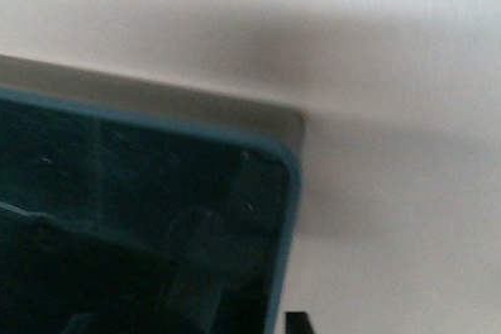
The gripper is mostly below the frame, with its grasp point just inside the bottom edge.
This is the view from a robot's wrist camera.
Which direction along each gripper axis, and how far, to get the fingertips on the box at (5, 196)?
left: 5.1 in, up: 0.6 in and forward: 6.2 in
